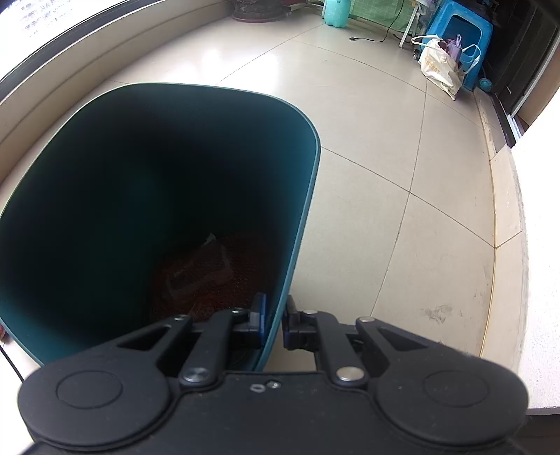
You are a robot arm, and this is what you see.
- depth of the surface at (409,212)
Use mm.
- The depth is 485 mm.
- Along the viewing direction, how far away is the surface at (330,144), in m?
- It's roughly 0.553 m from the lens.
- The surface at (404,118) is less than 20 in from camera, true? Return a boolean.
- False
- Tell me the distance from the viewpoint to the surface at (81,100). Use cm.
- Close to 62.4 cm.
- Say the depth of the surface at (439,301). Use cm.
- The surface at (439,301) sits about 40.0 cm away.
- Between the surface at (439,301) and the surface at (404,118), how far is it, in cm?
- 53.5 cm
